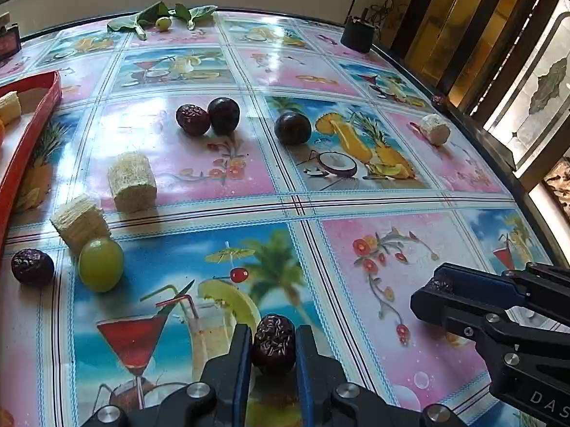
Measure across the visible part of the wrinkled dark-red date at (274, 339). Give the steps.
True size ≈ 2.6 cm
Edges: (274, 313), (274, 377)
Apparent size = 377 - 313 = 64 px
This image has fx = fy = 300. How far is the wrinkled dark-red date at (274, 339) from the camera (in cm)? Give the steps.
Depth = focal length · true size / apparent size = 300 · 2.6 / 64 = 12.2 cm
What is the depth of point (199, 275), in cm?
14.6
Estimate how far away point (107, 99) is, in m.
0.213
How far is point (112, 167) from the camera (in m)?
0.144
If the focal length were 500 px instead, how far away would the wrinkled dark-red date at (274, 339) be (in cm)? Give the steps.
Depth = focal length · true size / apparent size = 500 · 2.6 / 64 = 20.3 cm
